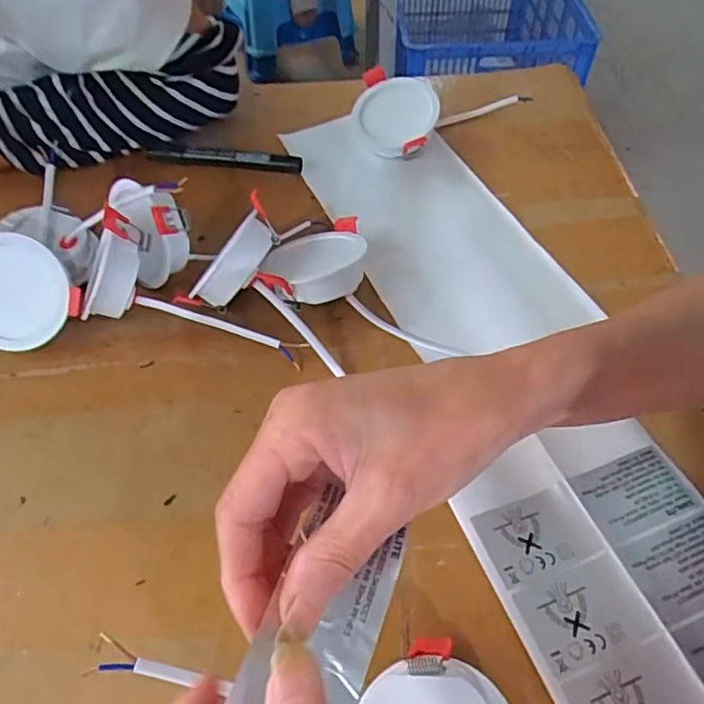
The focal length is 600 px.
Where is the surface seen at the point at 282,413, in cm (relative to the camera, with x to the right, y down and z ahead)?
(-2.3, 2.0, 20.0)

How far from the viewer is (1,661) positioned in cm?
28.1

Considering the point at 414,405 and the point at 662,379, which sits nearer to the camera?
the point at 414,405

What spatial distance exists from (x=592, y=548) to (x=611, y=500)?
31mm

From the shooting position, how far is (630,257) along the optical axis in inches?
17.15

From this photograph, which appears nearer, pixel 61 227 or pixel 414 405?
pixel 414 405

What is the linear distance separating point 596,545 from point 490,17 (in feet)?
7.75

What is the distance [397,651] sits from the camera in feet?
0.93

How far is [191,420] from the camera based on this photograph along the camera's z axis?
1.183 ft

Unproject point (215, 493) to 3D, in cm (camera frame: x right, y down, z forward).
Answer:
(-7.6, 7.9, 33.3)

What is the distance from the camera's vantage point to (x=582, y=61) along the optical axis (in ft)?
5.15

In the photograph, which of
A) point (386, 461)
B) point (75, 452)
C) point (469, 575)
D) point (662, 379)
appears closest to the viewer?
point (386, 461)

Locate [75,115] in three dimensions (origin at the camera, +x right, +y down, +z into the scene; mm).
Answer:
(-224, -192, 487)

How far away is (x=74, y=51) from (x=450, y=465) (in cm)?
44.7

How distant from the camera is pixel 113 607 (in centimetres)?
29.7

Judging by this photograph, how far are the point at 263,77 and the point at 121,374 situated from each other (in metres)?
2.19

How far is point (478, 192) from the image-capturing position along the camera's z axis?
0.48 metres

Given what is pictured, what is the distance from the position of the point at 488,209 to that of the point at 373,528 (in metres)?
0.33

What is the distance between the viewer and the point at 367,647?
0.20 m

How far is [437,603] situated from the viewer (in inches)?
11.66

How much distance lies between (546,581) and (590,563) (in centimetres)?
2.5

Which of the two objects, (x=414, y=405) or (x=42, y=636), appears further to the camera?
(x=42, y=636)

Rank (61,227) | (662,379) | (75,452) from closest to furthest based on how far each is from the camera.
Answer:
(662,379)
(75,452)
(61,227)
